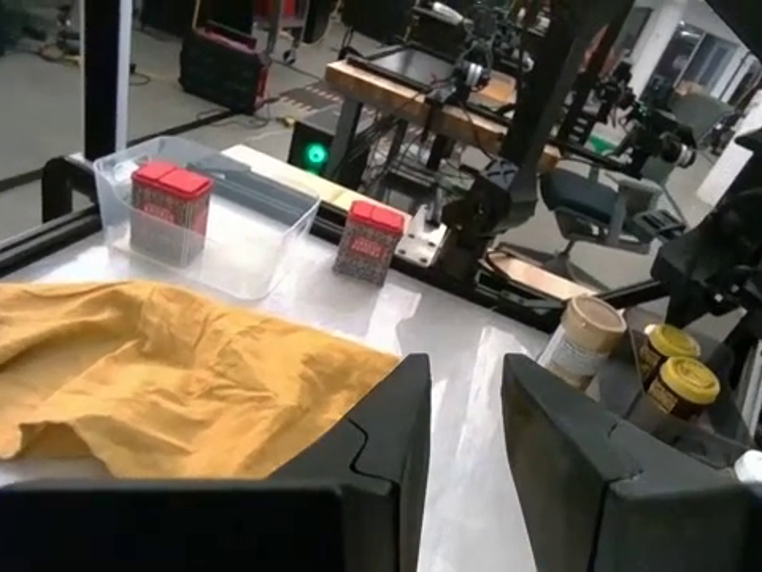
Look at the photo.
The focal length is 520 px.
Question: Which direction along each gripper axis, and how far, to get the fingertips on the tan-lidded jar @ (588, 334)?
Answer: right: 145 millimeters, down: 151 millimeters, forward: 350 millimeters

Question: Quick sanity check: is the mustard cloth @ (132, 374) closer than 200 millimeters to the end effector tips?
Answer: no

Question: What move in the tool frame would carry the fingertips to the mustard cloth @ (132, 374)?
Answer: left: 228 millimeters, down: 133 millimeters, forward: 239 millimeters

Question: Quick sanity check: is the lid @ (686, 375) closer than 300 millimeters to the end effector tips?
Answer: no

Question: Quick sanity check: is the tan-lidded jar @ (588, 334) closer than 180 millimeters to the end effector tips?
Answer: no

